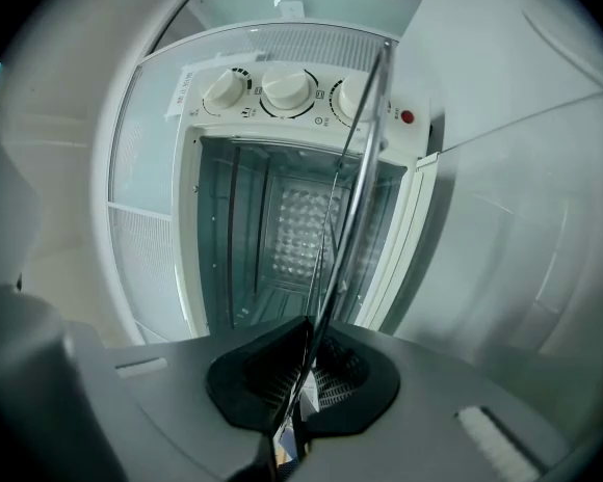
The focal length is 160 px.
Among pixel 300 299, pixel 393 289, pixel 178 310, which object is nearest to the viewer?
pixel 393 289

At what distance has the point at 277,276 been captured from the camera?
43.6 cm

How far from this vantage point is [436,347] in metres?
0.08

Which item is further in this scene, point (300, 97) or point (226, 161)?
point (226, 161)

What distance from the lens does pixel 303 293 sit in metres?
0.42

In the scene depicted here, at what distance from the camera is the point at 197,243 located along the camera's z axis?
0.17m

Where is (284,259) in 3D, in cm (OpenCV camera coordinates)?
(-4.6, 4.9, 41.9)

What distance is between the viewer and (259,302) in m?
0.35

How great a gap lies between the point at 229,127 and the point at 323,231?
0.29 metres

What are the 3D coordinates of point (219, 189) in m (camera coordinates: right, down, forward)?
(-0.104, -0.065, 0.184)

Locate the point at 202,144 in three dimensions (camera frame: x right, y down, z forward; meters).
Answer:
(-0.104, -0.100, 0.135)

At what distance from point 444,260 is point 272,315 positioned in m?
0.32

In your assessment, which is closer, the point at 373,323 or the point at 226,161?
the point at 373,323

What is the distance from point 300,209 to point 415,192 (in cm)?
28.4

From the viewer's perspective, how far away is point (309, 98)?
0.10 metres

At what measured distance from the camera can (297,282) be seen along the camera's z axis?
43.3cm

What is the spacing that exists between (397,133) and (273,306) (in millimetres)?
377

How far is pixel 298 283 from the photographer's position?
433mm

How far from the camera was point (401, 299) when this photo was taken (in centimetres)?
14.3

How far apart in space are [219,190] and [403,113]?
0.21 m

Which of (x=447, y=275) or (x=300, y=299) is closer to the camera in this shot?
(x=447, y=275)

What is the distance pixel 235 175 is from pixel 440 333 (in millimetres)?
282

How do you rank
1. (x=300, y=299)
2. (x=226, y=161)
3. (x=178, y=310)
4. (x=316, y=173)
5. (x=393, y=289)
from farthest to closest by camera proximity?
(x=178, y=310) → (x=300, y=299) → (x=316, y=173) → (x=226, y=161) → (x=393, y=289)
